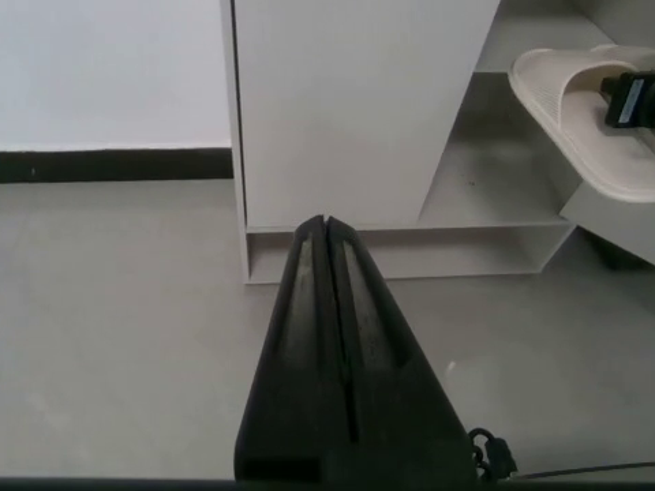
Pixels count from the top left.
Let me know the depth of point (x=22, y=257).

659 millimetres

Please report the distance between the lens and point (x=66, y=116).

671 millimetres

Depth estimate for point (x=29, y=23), please.

567 millimetres

Tell me the distance from the viewpoint to point (x=502, y=243).

759 millimetres

Between point (x=429, y=132) and point (x=184, y=281), which is nearer the lens?

point (x=429, y=132)

what is distance of point (x=485, y=321) to the camera

696 millimetres

